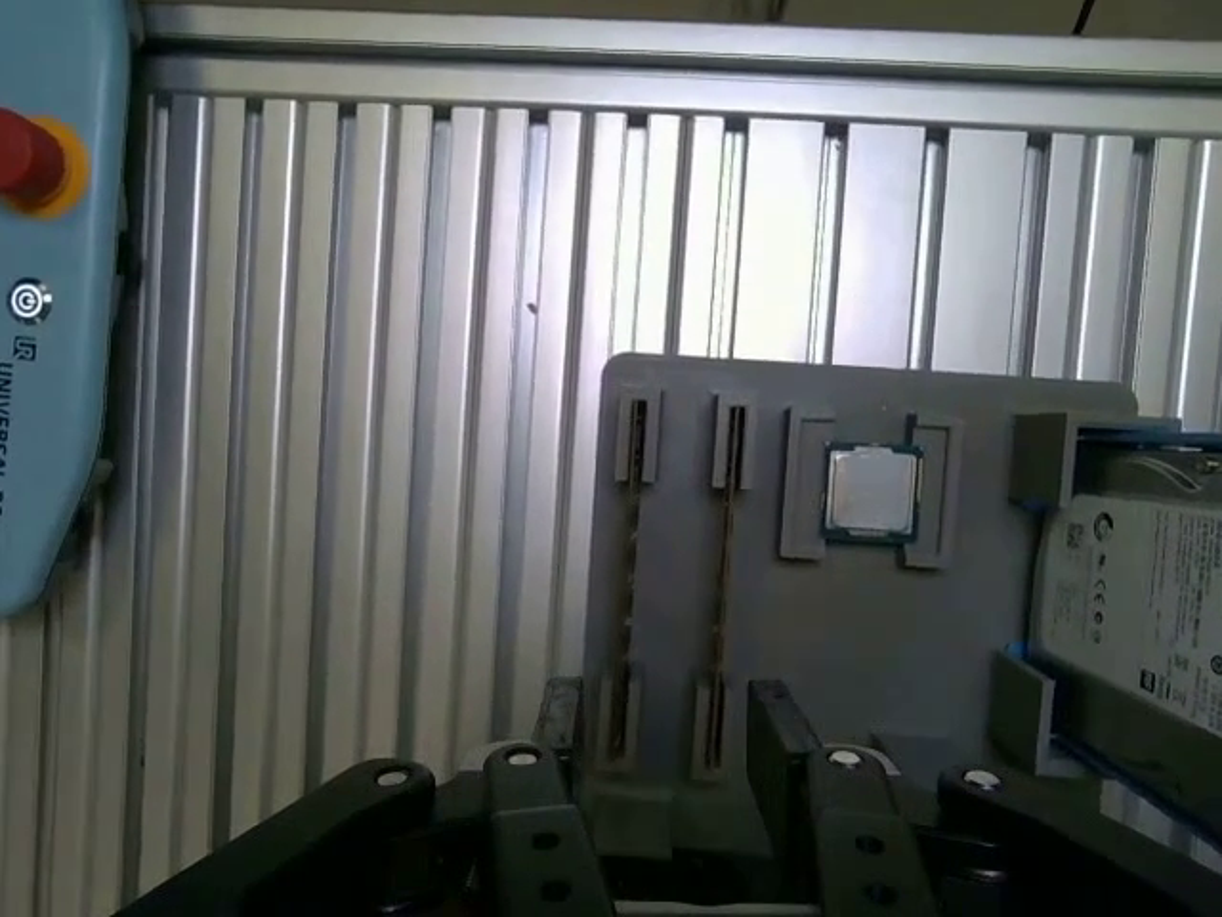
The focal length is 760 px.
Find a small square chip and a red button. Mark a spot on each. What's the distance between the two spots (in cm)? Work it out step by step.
Small square chip: pixel (871, 495), depth ≈ 28.1 cm
Red button: pixel (31, 153), depth ≈ 25.7 cm
Gap across the image ≈ 32.0 cm
Depth gap = 28.1 − 25.7 = 2.4 cm
Total distance = √(gap across the image² + depth gap²) = √(32.0² + 2.4²) = 32.1 cm
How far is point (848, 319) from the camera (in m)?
0.298
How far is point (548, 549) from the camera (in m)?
0.309
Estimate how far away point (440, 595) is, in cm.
31.2
